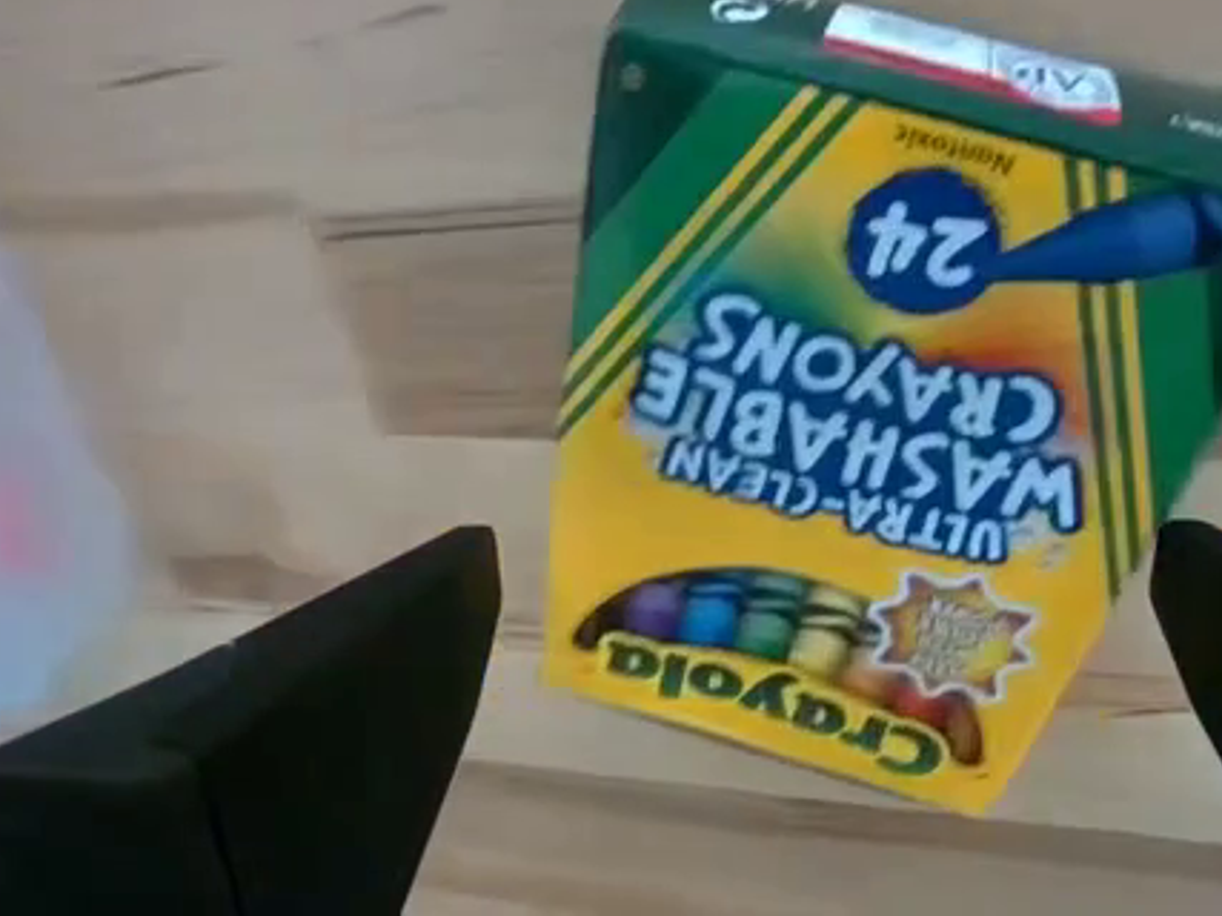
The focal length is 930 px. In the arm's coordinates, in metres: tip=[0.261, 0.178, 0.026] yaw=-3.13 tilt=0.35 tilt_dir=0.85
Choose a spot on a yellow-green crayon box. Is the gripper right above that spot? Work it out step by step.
Yellow-green crayon box: pixel (920, 402)
Where the gripper would land: (843, 552)
Gap right in the picture ≈ 0.006 m
Gap up in the picture ≈ 0.021 m
Picture right, in the arm's axes = (cos(yaw), sin(yaw)) = (cos(-3.13), sin(-3.13)) = (-1.000, -0.012)
Picture up, in the arm's axes = (-sin(yaw), cos(yaw)) = (0.012, -1.000)
Move = gap right × picture right + gap up × picture up = 0.006 × (-1.000, -0.012) + 0.021 × (0.012, -1.000) = (-0.006, -0.021) m
Target = tip + move = (0.261, 0.178) + (-0.006, -0.021) = (0.255, 0.157) m
Length of the move = √((-0.006)² + (-0.021)²) = 0.022 m
Lined up (within 0.02 m)? 0.022 ≥ 0.02, so no
